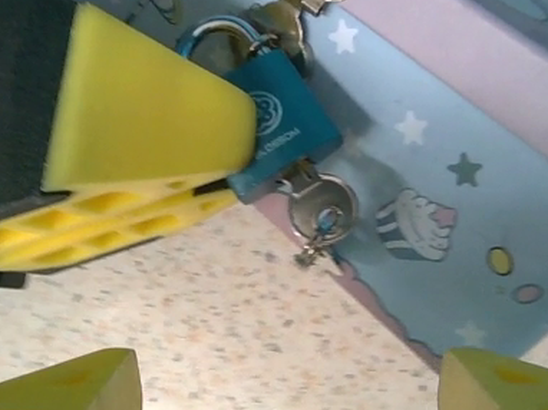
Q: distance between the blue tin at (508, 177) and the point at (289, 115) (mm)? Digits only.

44

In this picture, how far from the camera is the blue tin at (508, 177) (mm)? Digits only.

106

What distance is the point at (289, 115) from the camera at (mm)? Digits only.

112

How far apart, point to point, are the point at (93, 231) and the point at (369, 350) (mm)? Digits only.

148

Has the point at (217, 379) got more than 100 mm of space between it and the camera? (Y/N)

Y

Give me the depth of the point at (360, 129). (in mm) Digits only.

121

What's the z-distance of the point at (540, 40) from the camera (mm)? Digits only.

97

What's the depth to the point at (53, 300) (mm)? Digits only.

275

